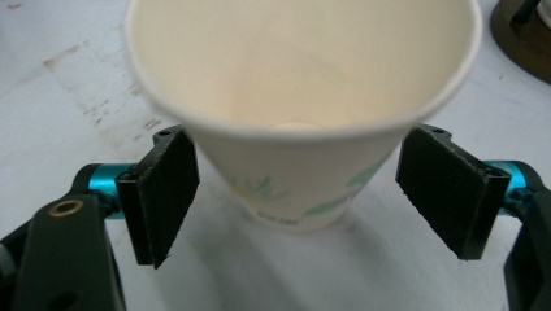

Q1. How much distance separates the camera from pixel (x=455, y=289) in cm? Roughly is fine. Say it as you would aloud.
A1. ten centimetres

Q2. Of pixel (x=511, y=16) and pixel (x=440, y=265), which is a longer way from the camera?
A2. pixel (x=511, y=16)

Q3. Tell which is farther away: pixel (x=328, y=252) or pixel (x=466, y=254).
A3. pixel (x=328, y=252)

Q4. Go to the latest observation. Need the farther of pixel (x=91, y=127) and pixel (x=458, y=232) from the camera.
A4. pixel (x=91, y=127)

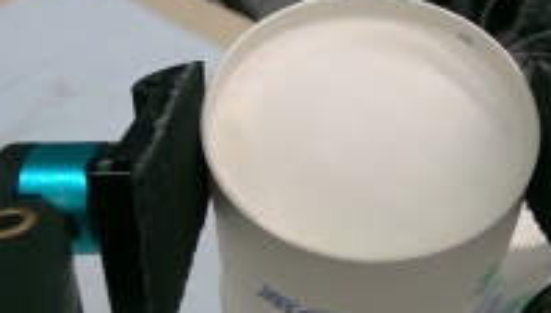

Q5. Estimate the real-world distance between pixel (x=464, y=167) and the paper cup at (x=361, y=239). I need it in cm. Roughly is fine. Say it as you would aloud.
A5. two centimetres

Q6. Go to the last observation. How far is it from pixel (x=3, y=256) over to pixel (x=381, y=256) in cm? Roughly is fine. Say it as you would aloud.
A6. five centimetres

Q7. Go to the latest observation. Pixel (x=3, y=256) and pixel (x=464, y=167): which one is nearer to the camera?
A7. pixel (x=3, y=256)

